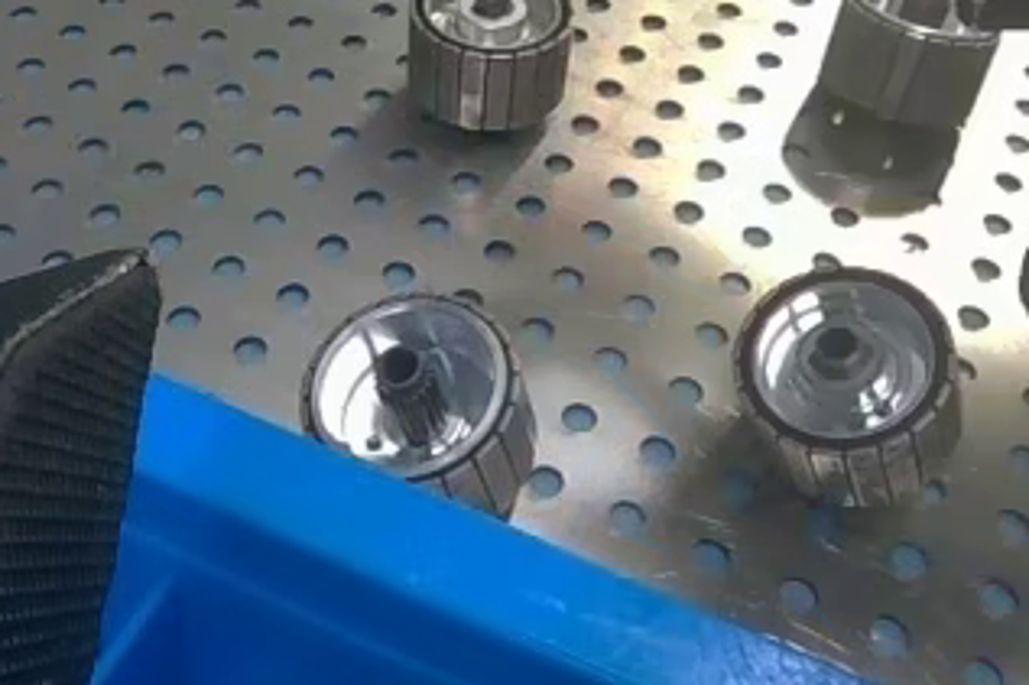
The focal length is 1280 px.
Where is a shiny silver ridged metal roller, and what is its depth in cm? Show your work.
Location: (491, 27)
Endpoints: (410, 48), (569, 48)
Size in the image = 569 - 410 = 159 px
Physical size: about 3.4 cm
Distance from the camera = focal length * physical size / size in the image = 1280 * 3.4 / 159 = 27.4 cm
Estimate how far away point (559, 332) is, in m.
0.24
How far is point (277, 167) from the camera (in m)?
0.28
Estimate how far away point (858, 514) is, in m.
0.22
